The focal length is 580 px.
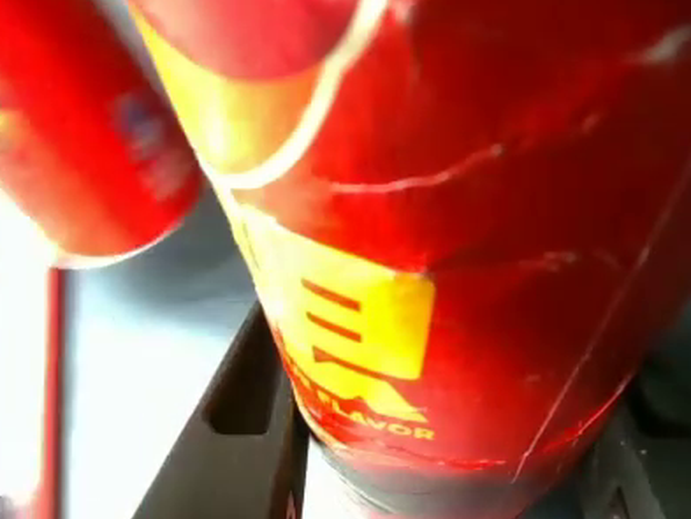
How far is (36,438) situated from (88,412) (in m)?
0.02

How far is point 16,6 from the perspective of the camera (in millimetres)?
138

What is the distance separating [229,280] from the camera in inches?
9.32

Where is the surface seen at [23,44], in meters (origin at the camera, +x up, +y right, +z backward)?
(0.050, -0.075, -0.142)

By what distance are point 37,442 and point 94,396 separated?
2.3 centimetres

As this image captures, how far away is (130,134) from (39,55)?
0.03 metres

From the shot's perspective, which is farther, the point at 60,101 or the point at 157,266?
the point at 157,266

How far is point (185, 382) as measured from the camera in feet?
0.71

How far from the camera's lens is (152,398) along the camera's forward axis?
0.21m

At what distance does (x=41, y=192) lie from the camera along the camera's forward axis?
16.6 cm

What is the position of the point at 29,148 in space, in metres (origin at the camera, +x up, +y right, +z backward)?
(0.029, -0.081, -0.156)

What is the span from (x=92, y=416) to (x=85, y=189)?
9.0cm

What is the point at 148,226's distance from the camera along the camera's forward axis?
0.18 m

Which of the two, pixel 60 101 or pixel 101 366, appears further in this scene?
pixel 101 366

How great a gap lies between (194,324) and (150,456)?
51 millimetres

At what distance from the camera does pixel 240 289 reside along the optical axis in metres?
0.23

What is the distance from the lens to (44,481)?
201 millimetres

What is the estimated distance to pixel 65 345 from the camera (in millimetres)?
231

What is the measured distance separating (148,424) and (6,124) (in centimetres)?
11.0

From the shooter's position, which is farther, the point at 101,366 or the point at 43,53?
the point at 101,366

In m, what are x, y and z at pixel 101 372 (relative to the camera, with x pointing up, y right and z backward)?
(-0.043, -0.091, -0.223)
